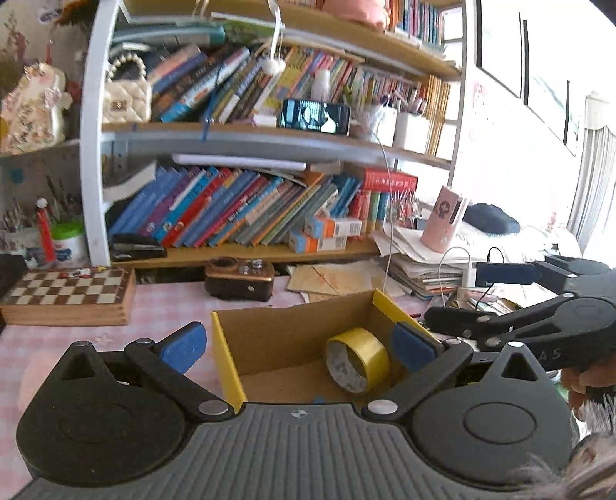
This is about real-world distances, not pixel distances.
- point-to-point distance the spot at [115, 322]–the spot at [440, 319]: 48 cm
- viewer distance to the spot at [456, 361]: 8 cm
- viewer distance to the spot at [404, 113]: 62 cm
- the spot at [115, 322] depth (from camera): 41 cm
